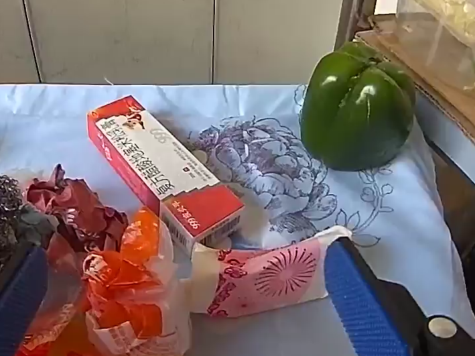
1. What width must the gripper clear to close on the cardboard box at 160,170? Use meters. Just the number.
0.046
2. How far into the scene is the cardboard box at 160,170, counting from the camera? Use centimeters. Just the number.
26.5
